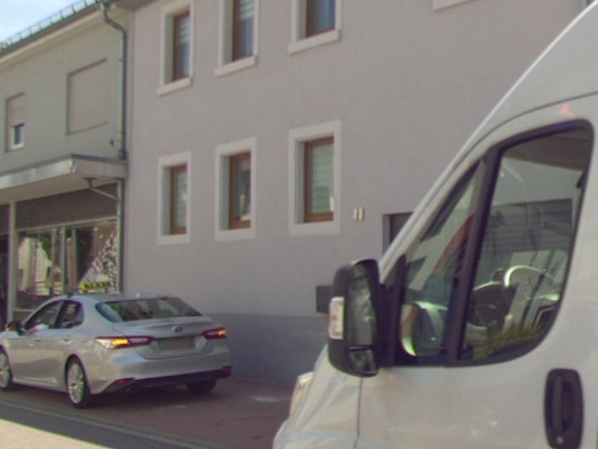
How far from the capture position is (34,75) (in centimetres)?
2270

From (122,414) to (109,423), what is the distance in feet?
1.35

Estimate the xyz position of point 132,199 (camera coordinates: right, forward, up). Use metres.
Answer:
(-2.96, 18.29, 0.42)

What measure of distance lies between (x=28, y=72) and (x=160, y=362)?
12.7 metres

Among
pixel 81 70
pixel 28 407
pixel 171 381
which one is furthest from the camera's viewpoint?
pixel 81 70

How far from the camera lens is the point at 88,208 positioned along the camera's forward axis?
2000 cm

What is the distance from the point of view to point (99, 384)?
39.1 ft

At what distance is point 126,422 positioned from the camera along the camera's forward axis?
37.3 ft

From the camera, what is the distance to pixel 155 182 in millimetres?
17547

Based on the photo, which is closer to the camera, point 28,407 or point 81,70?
point 28,407

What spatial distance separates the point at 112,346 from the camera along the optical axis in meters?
11.9

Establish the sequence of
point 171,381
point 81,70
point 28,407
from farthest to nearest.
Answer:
point 81,70, point 28,407, point 171,381

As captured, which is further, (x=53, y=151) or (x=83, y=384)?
(x=53, y=151)

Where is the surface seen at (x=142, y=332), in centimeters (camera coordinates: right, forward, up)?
(-185, 1197, -132)

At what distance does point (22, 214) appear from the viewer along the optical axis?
75.9ft

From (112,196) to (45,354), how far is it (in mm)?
6413

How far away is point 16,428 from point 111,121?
9.07 m

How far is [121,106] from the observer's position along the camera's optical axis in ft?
61.6

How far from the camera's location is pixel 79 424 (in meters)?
11.4

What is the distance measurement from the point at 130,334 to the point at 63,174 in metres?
7.05

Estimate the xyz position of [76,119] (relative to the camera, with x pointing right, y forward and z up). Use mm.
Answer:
(-4447, 20821, 2097)

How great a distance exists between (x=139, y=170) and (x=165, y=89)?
5.73 feet

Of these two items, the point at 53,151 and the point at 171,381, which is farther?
the point at 53,151
